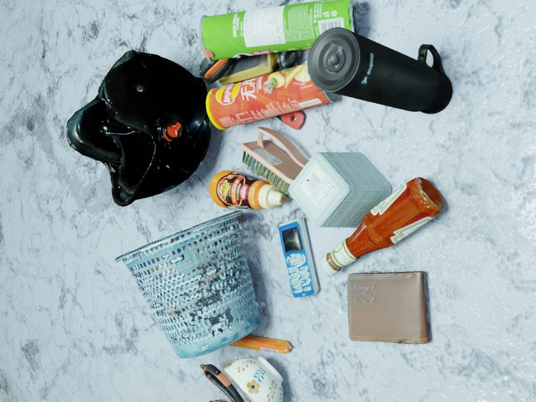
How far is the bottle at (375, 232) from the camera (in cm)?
79.4
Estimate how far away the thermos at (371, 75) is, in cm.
67.6
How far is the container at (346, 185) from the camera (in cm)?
80.3
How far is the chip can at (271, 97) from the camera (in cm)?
89.1
